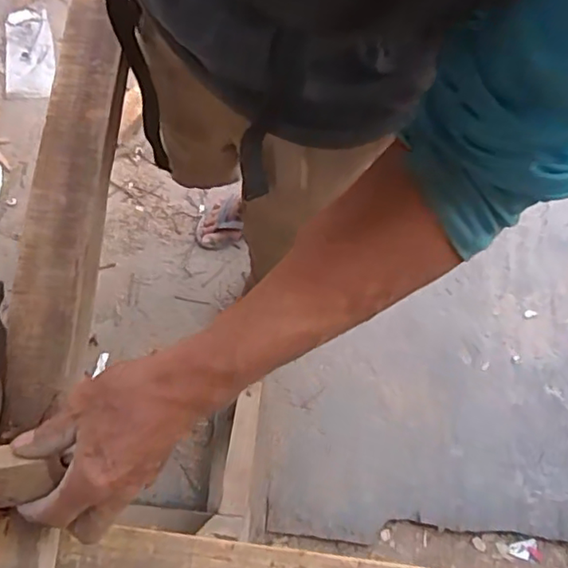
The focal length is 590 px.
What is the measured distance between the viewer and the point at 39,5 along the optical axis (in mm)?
1514

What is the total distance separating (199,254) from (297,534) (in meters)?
0.622

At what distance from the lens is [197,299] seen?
4.227 ft

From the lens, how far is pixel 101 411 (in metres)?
0.360

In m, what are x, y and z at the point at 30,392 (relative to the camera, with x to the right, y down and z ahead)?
(-0.196, 0.084, 0.437)

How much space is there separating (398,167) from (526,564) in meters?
1.092

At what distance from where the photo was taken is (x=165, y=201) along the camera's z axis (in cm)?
136.9

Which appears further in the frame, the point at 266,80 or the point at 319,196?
the point at 319,196

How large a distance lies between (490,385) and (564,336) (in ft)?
0.677

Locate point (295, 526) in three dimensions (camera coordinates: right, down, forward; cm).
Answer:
(1.9, 46.8, 112.1)

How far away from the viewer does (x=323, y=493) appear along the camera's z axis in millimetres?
1156

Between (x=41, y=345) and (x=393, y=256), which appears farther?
(x=41, y=345)

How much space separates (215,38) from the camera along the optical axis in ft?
1.418

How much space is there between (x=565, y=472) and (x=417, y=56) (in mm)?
1026

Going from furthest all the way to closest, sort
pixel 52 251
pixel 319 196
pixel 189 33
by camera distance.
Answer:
1. pixel 319 196
2. pixel 52 251
3. pixel 189 33

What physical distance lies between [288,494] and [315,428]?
140 millimetres

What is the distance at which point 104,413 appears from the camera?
0.359 meters

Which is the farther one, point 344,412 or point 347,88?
point 344,412

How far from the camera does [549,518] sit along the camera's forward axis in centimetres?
117.4

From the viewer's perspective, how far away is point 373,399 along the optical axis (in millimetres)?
1233

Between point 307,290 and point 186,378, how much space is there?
0.295 feet

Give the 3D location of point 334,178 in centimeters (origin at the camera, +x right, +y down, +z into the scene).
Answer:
(4.3, -9.5, 55.7)

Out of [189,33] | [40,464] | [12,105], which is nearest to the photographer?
[40,464]
